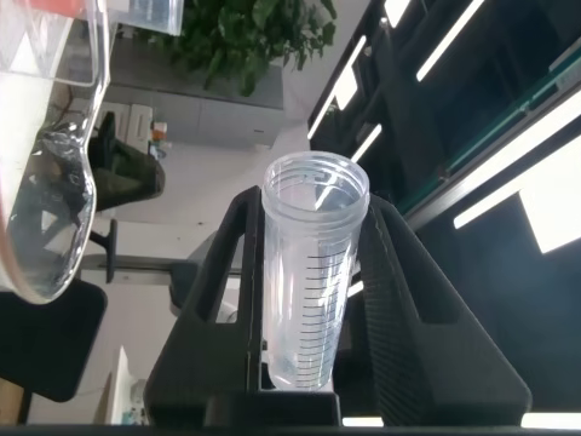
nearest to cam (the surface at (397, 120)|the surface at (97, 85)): the surface at (97, 85)
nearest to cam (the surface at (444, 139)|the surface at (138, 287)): the surface at (138, 287)
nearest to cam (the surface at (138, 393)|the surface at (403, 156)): the surface at (138, 393)
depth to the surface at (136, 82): 3.02 m
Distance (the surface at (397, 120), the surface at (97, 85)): 4.49 m
